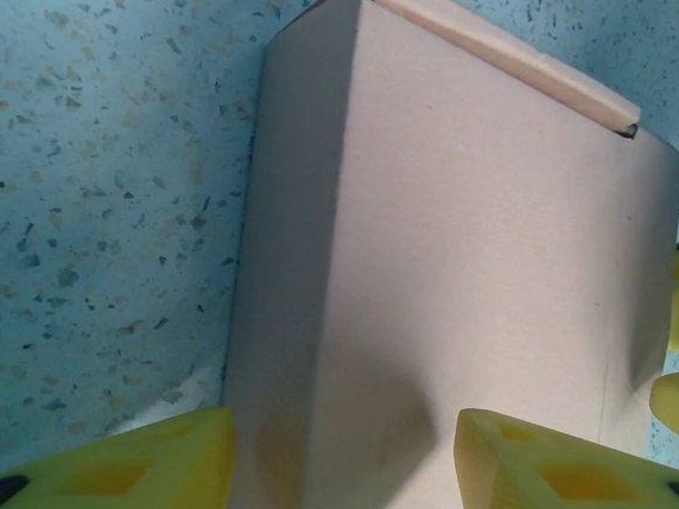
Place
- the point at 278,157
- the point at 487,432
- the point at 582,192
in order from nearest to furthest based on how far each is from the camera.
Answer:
the point at 487,432, the point at 278,157, the point at 582,192

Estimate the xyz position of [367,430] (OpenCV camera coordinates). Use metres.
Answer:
(0.005, 0.033, 0.086)

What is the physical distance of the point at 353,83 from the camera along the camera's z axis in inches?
3.20

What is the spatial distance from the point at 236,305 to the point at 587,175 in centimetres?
9.6

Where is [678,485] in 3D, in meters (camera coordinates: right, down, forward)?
(0.045, 0.031, 0.061)

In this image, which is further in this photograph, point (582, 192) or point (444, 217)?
point (582, 192)

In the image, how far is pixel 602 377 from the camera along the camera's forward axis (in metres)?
0.132

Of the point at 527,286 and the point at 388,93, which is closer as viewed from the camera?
the point at 388,93

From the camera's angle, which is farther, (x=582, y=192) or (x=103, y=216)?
(x=582, y=192)

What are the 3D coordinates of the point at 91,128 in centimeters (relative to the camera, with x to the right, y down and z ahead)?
(-5.1, -2.6, 9.4)

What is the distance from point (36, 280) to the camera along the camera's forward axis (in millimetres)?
90

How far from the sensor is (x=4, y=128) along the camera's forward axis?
0.086 meters

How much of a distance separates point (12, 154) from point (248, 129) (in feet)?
0.160

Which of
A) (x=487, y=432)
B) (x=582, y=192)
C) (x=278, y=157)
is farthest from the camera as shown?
(x=582, y=192)

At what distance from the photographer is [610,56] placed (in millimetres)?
205

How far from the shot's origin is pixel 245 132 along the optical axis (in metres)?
0.112

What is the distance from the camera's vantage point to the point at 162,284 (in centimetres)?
10.3

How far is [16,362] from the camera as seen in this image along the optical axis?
89mm

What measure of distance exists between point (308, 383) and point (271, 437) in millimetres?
17

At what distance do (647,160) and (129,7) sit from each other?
0.147 metres

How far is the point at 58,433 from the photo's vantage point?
93 mm
